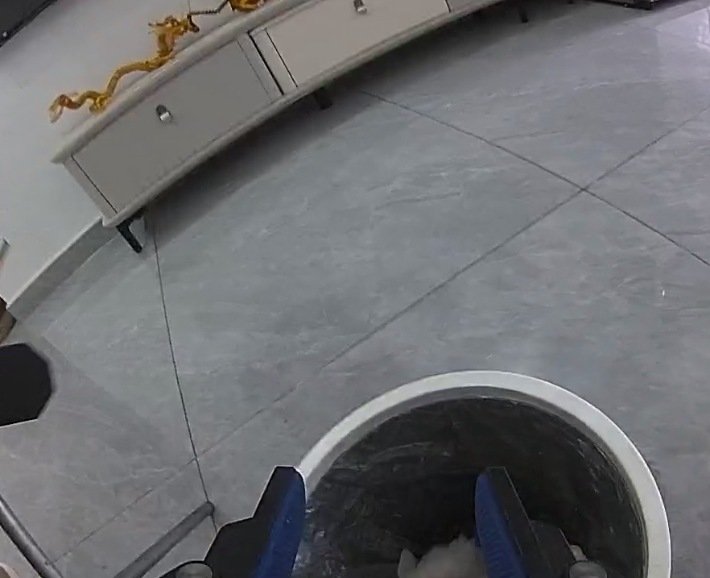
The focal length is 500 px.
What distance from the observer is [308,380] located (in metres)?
0.759

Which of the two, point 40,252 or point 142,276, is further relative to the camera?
point 40,252

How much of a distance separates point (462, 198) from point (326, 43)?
2.485 feet

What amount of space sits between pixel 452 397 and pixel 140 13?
61.36 inches

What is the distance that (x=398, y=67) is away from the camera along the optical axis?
61.29 inches

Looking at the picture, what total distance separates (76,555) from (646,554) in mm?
899

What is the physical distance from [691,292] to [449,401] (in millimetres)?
483

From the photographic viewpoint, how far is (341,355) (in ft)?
2.515

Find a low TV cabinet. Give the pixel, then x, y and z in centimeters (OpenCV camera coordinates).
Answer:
[318, 29], at (-11.6, -76.0, 130.6)

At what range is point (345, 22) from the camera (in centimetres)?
132.6

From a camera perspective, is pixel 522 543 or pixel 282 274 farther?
pixel 282 274

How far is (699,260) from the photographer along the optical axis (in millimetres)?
609

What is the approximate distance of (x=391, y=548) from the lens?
37.7 centimetres

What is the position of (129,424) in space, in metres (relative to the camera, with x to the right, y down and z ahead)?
(-0.448, 0.251, 0.877)

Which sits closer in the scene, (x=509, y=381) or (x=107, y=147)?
(x=509, y=381)

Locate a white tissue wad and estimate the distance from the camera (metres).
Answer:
[447,565], 0.383 metres

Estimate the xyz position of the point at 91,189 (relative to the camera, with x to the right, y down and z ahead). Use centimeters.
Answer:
(-75.4, -30.3, 126.4)

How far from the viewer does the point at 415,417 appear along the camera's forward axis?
34.3 cm

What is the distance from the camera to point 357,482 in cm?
34.7
